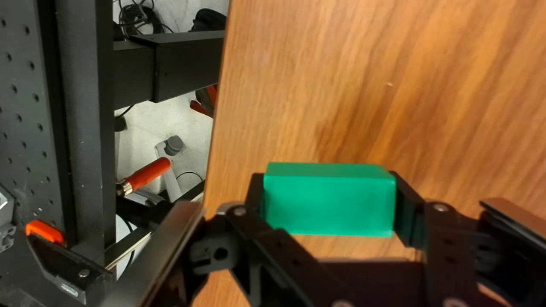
Out of the spot at column 314, row 77 and the spot at column 15, row 28, which one is the farther away? Answer in a sentence. Of the spot at column 314, row 77 and the spot at column 15, row 28, the one sitting further away is the spot at column 15, row 28.
Out of the spot at column 326, row 191 and the spot at column 111, row 114, which one is the farther away? Answer in a sentence. Of the spot at column 326, row 191 and the spot at column 111, row 114, the one sitting further away is the spot at column 111, row 114.
Out of the spot at column 133, row 289 and the spot at column 495, row 123, which one is the farther away? Answer in a sentence. Of the spot at column 133, row 289 and the spot at column 495, row 123, the one sitting further away is the spot at column 495, row 123.
